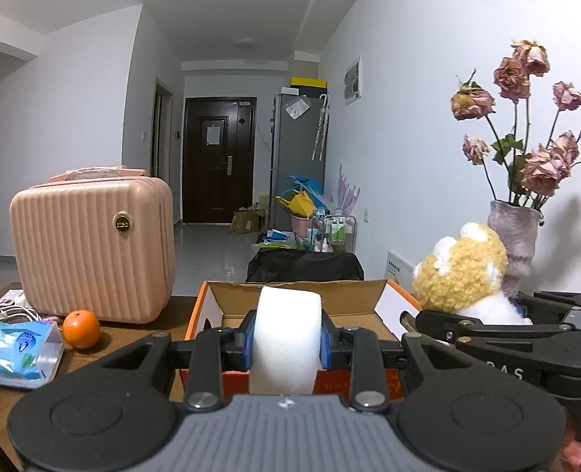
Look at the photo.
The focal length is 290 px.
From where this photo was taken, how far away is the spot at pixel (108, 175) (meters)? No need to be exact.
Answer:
Approx. 0.41 meters
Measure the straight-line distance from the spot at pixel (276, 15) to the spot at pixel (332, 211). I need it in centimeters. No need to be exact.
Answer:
Approx. 228 centimeters
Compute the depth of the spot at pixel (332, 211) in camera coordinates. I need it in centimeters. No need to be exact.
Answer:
Approx. 232 centimeters
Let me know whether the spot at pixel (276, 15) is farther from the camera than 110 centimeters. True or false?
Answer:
True
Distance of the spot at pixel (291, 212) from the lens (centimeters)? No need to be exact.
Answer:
Approx. 281 centimeters
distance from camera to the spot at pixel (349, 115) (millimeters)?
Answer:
Approx. 2182 millimeters
